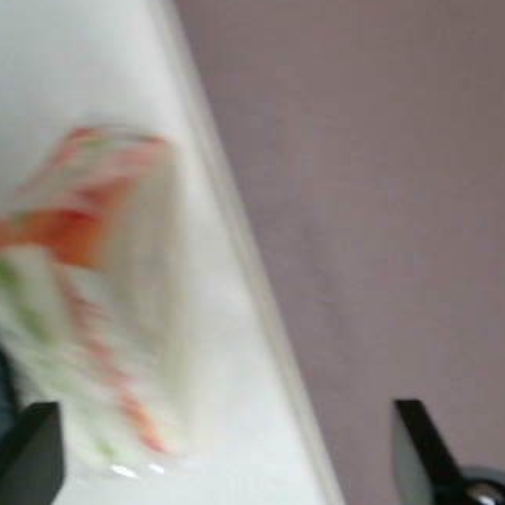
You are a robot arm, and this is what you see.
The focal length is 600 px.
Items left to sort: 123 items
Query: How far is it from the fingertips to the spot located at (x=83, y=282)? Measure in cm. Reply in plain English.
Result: The Euclidean distance from the gripper fingertips to the spot located at (x=83, y=282) is 7.5 centimeters.
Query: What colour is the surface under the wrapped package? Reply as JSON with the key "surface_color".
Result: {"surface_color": "white"}
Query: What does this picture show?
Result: A blurry close-up from a gripper's camera shows a shiny wrapped package with orange-red, green and white colours on a white surface, beside a plain mauve-brown area.
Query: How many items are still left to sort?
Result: 123 items
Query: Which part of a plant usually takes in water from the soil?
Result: The roots
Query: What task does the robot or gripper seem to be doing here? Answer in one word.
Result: Grasping
